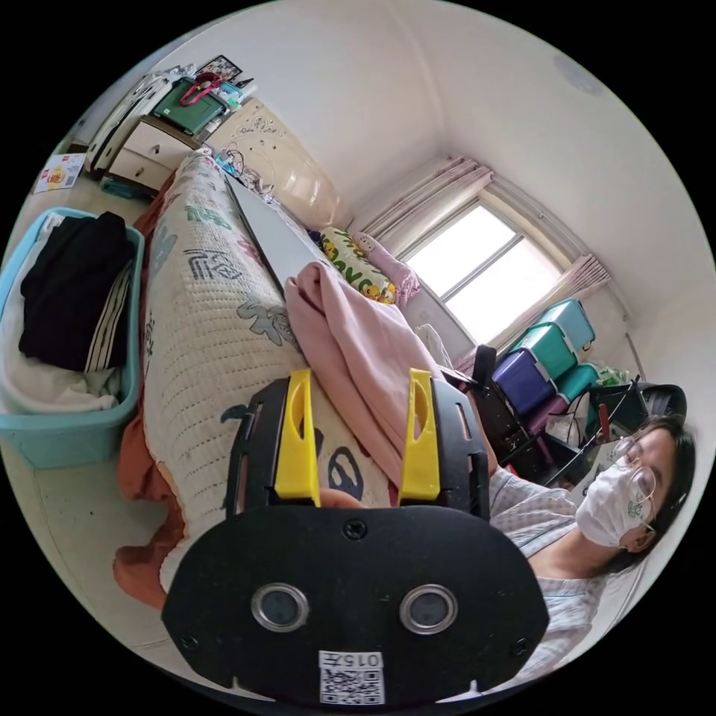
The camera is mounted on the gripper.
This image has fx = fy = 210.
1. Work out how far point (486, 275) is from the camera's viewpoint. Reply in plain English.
Approximately 2.78 meters.
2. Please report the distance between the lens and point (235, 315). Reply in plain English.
That's 0.24 meters.
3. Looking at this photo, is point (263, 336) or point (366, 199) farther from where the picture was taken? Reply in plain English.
That would be point (366, 199).
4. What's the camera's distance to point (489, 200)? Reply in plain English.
Somewhere near 2.61 meters.
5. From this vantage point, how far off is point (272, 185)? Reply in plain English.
It's about 1.70 meters away.
